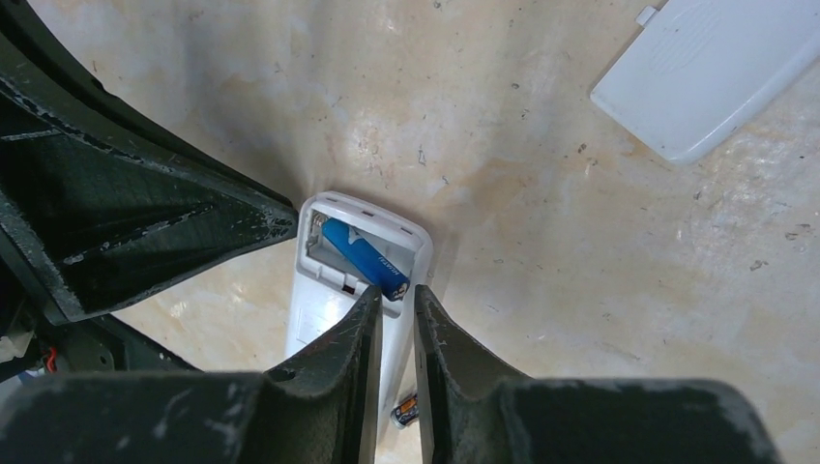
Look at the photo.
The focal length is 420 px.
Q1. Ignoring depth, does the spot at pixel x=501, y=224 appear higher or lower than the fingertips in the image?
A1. Higher

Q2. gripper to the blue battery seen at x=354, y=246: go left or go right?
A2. left

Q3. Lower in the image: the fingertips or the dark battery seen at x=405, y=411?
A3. The dark battery seen at x=405, y=411

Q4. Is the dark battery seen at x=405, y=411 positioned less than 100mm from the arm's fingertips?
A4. Yes

